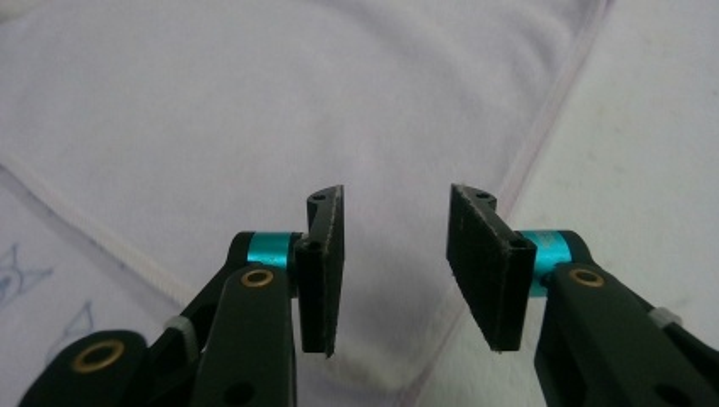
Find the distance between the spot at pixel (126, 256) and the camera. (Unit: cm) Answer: About 15.0 centimeters from the camera.
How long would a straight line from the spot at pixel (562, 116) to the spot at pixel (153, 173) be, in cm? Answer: ~19.5 centimeters
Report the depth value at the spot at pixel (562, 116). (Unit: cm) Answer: That's 17.2 centimeters.
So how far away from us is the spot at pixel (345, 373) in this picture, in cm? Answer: The spot at pixel (345, 373) sits about 11.8 centimeters away.
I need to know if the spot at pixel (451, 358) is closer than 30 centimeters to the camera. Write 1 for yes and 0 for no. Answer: 1
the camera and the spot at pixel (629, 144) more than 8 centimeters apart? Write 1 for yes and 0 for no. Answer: 1
